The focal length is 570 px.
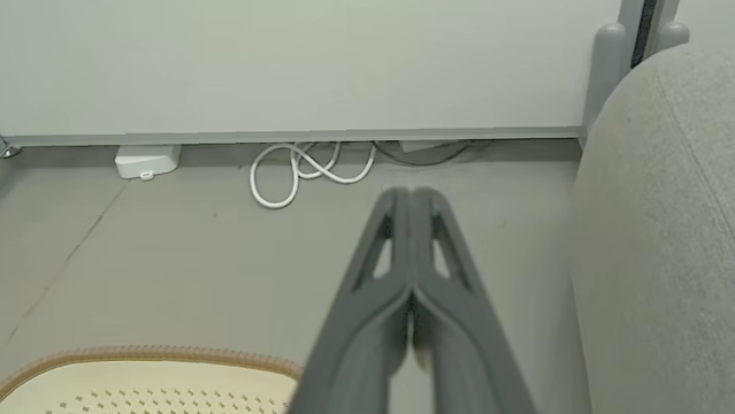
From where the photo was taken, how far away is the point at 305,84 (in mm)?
805

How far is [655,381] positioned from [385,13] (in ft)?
1.843

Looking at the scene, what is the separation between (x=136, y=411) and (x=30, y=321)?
0.996 ft

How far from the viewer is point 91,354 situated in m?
0.491

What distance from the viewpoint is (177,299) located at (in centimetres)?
74.2

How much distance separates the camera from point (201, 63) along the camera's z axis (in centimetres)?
80.4

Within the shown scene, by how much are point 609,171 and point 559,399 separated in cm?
27.4

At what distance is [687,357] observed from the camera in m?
0.275

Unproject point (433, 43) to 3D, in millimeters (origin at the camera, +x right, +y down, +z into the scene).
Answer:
(87, -221, 739)

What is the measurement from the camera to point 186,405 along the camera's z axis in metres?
0.516

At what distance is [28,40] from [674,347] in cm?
88.4

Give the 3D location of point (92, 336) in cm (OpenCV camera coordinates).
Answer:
(-33.1, 15.5, 71.1)

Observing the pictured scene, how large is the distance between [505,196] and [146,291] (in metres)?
0.509

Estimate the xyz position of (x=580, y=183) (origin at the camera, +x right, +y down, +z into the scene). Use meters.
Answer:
(0.204, -0.023, 0.523)

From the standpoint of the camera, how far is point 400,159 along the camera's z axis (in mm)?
907

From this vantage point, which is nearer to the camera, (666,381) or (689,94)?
(666,381)

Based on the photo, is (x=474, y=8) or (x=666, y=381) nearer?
(x=666, y=381)

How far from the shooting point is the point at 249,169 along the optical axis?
3.059 feet

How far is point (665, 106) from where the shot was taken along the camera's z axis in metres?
0.388

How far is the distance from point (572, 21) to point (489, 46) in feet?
0.365

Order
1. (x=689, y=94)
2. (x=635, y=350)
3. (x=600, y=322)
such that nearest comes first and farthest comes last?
(x=635, y=350) → (x=689, y=94) → (x=600, y=322)

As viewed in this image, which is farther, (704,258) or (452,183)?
(452,183)

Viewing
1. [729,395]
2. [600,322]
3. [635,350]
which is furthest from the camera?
[600,322]
